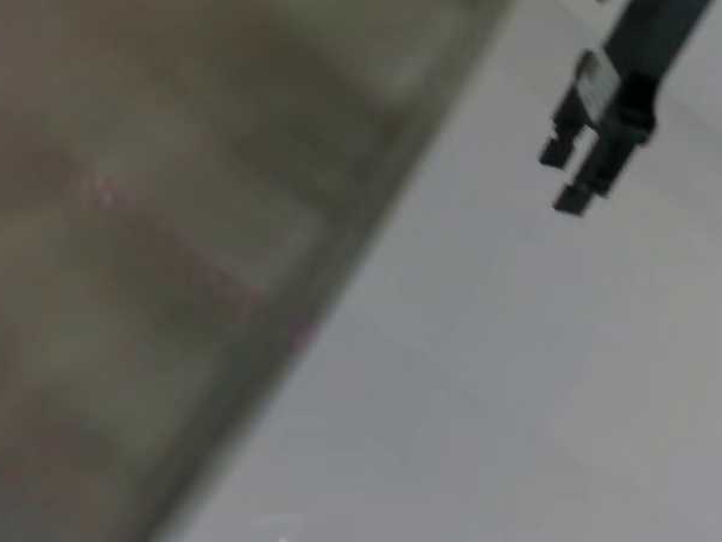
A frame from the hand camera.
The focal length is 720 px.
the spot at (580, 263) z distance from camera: 407 millimetres.
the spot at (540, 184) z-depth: 407 millimetres.
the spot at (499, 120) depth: 405 millimetres.
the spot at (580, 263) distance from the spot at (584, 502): 130 millimetres.
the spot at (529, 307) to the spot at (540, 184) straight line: 70 millimetres.
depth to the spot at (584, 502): 385 millimetres.
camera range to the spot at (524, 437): 384 millimetres.
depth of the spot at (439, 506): 366 millimetres.
